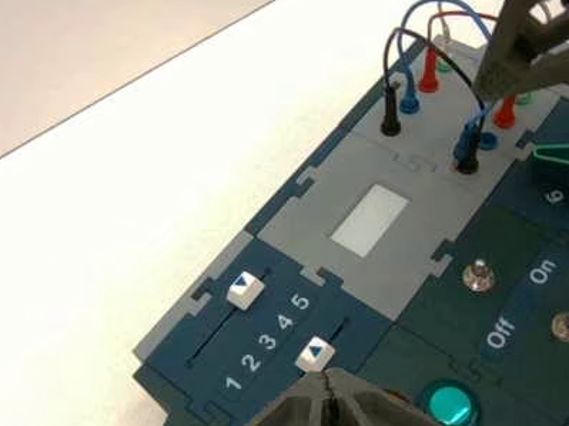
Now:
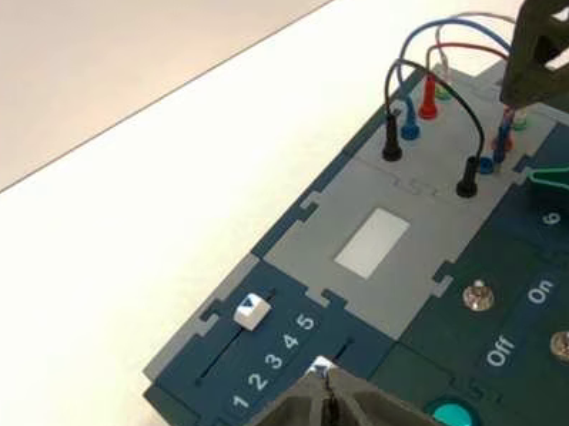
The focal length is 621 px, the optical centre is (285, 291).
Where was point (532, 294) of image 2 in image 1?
[534, 274]
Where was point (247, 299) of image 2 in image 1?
[240, 278]
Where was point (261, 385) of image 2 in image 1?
[255, 366]
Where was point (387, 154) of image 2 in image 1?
[385, 128]
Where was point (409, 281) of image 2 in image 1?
[408, 260]
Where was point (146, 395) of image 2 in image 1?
[136, 376]
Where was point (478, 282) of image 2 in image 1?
[479, 262]
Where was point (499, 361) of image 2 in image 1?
[499, 343]
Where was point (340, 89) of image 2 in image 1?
[337, 61]
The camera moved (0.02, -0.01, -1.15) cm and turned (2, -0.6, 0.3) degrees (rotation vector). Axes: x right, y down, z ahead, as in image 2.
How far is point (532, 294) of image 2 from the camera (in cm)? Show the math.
Match in image 1: (534, 274)
Lens distortion: small
Without the rotation = (534, 274) rotated by (-2, 0.6, -0.3) degrees = (541, 294)
Disparity in x = 541 - 532 = 9 px, too small to triangulate
Estimated depth ≈ 35.2 cm
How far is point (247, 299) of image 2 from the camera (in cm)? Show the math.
Match in image 1: (240, 278)
Lens distortion: small
Without the rotation = (240, 278) rotated by (-2, 0.6, -0.3) degrees = (247, 300)
Disparity in y = 300 - 299 = 1 px, too small to triangulate
Estimated depth ≈ 35.6 cm
